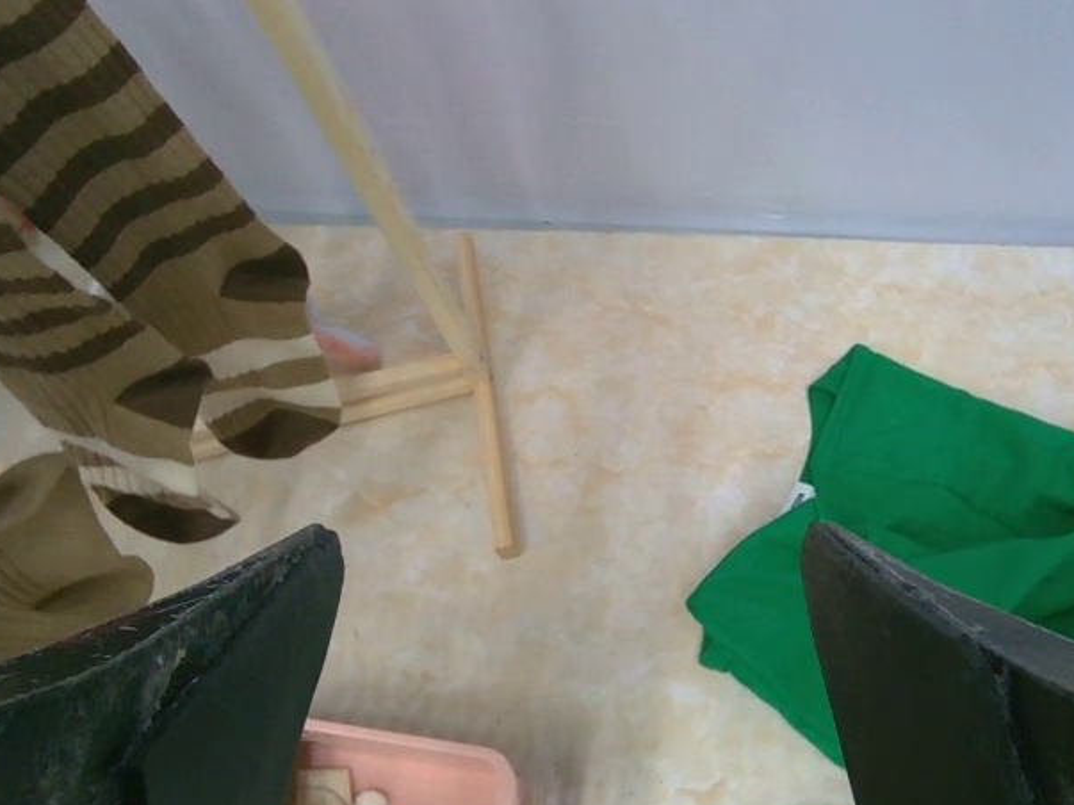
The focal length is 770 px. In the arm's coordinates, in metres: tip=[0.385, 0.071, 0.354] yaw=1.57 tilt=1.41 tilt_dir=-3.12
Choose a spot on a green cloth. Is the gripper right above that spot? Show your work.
Green cloth: pixel (976, 517)
Where the gripper would land: (668, 769)
Error right in the picture ≈ 0.193 m
Error up in the picture ≈ 0.131 m
Picture right, in the arm's axes = (cos(yaw), sin(yaw)) = (cos(1.57), sin(1.57)) = (0.001, 1.000)
Picture up, in the arm's axes = (-sin(yaw), cos(yaw)) = (-1.000, 0.001)
Move = error right · picture right + error up · picture up = 0.193 · (0.001, 1.000) + 0.131 · (-1.000, 0.001) = (-0.131, 0.193) m
Goal = tip + move = (0.385, 0.071) + (-0.131, 0.193) = (0.254, 0.264) m
Distance to move = √((-0.131)² + 0.193²) = 0.233 m
Lined up (within 0.02 m)? 0.233 ≥ 0.02, so no
